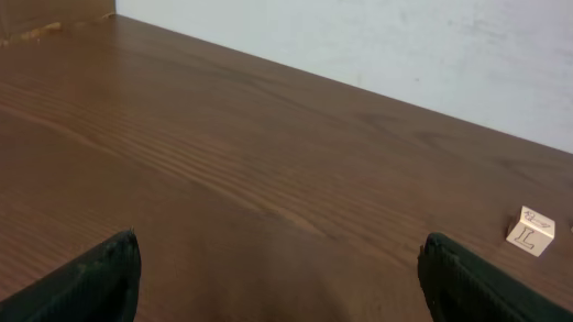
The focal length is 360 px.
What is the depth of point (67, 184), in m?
0.317
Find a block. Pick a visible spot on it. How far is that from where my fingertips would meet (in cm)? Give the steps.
Where the fingertips would meet: at (278, 251), depth ≈ 9.5 cm
Block: at (531, 234), depth ≈ 34.2 cm
Forward = object depth - fingertip depth = 34.2 - 9.5 = 24.7 cm
Right of the fingertips ≈ 24.3 cm
Down from the fingertips ≈ 7.2 cm
Distance = √(forward² + right² + down²) = √(24.7² + 24.3² + 7.2²) = 35.4 cm
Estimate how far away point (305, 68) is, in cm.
62.4
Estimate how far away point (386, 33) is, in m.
0.558
